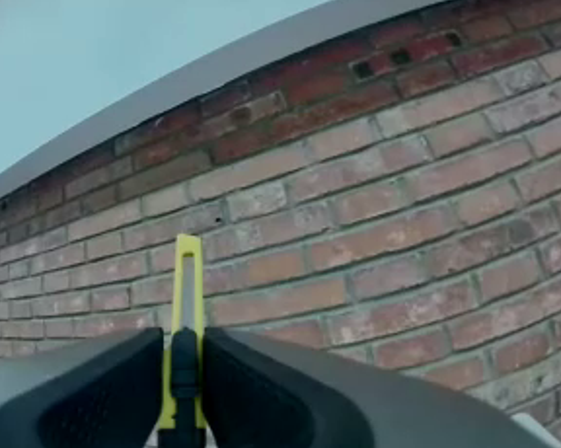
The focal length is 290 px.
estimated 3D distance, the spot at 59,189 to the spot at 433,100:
86.0 cm
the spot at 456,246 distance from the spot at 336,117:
28.3 cm
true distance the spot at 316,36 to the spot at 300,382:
52.8 cm
